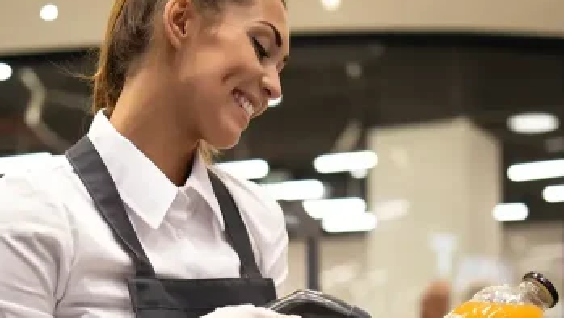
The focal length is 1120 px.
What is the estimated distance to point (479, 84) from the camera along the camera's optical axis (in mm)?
7219

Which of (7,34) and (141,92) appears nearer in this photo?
(141,92)

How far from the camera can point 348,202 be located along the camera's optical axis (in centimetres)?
739

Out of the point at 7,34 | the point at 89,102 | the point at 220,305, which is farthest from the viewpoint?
the point at 7,34

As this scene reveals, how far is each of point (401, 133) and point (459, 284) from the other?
109 centimetres

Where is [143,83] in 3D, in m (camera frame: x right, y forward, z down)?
(-0.18, 1.44, -0.10)

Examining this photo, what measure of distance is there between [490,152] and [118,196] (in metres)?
6.10

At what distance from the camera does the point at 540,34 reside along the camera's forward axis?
7.02 meters

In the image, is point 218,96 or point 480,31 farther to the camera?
point 480,31

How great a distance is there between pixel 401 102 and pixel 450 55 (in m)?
0.44

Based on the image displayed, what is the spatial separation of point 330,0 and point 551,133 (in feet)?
5.78

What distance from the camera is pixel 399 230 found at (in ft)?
23.7

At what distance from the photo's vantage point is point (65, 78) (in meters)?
7.64

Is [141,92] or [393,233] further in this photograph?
[393,233]

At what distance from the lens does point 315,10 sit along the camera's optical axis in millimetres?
6623

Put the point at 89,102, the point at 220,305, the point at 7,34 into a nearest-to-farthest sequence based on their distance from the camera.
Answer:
the point at 220,305
the point at 89,102
the point at 7,34

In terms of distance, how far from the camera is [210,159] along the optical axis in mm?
1662

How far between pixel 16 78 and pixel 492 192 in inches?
128

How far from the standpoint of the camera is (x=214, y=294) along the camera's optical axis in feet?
4.42

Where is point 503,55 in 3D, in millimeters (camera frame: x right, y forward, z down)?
(1421, 7146, -664)

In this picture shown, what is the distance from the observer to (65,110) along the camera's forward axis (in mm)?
7785

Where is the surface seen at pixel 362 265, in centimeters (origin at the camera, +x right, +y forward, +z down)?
(53, 731, 70)

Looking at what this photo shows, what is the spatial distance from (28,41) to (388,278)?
2.73m
